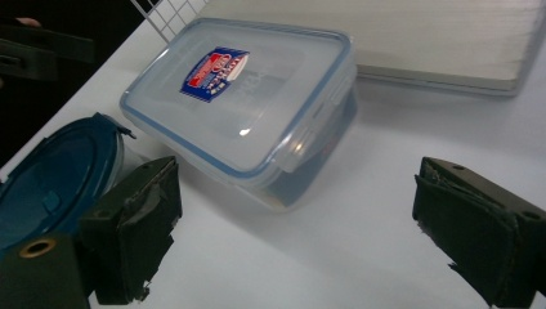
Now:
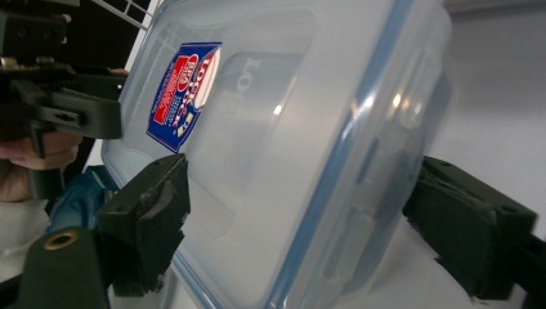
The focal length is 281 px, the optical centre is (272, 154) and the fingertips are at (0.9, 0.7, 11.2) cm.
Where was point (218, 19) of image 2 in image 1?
[245, 40]
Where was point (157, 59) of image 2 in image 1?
[191, 51]
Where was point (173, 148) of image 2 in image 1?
[206, 99]
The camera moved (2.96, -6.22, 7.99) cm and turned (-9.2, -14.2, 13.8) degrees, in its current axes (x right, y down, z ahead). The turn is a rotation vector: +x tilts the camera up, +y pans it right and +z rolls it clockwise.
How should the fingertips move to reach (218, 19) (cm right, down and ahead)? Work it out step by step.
Same point in image 1: (245, 40)
Lens distortion: small
Corrected for the turn = (245, 40) rotated by (9.2, 14.2, -13.8) degrees = (281, -13)
Shift in x = 281 - 218 = 63 px
Pixels from centre = 281 - 272 = 9 px
Depth = (focal length · move right - pixels from centre · move ahead) / shift = (281 · 2.96 - 9 · 7.99) / 63 = (831.76 - 71.91) / 63 = 759.85 / 63 = 12.1 cm
Right of the camera = (x - centre x) · depth / focal length = (218 - 272) · 12.1 / 281 = -2.3 cm
Down from the camera = (y - centre y) · depth / focal length = (19 - 154) · 12.1 / 281 = -5.8 cm
From the fingertips = (right, down, depth) - fingertips = (-2.3, -5.8, 12.1) - (0.9, 0.7, 11.2) = (-3.2, -6.5, 0.9) cm
Would the fingertips close on that exact spot? no
